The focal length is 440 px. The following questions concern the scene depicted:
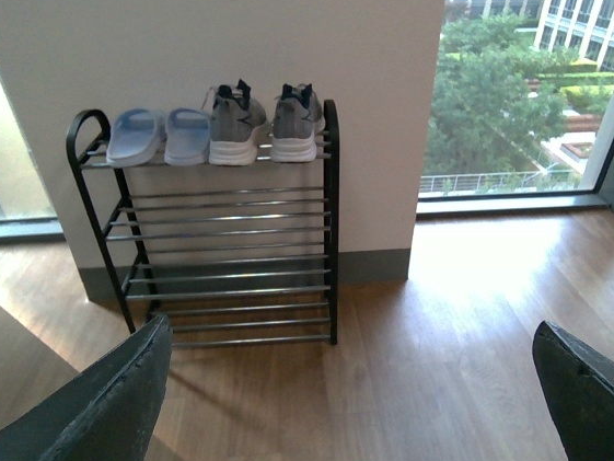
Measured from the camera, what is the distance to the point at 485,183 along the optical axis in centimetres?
150.0

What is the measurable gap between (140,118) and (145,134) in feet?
0.131

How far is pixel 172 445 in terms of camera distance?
86.4cm

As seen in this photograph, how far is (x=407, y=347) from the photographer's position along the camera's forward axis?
1.069 meters

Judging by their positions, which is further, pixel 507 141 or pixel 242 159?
pixel 507 141

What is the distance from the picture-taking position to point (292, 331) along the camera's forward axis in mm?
1112

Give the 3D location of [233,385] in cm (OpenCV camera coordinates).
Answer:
(-16.5, 35.0, 97.9)

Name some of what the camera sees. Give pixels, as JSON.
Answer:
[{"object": "rack", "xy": [224, 241]}]

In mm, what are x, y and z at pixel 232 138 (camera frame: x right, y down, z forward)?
(-128, -159, 756)

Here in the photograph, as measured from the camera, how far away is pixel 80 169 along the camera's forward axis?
0.809 metres

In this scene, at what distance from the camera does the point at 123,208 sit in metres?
1.001

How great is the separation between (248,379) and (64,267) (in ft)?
2.351

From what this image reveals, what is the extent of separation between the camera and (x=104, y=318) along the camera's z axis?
44.78 inches

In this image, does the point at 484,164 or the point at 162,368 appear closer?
the point at 162,368

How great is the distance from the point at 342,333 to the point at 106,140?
69.5 centimetres

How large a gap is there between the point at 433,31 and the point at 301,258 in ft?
2.046

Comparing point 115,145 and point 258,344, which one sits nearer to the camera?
point 115,145

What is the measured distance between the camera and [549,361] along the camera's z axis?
0.300 feet
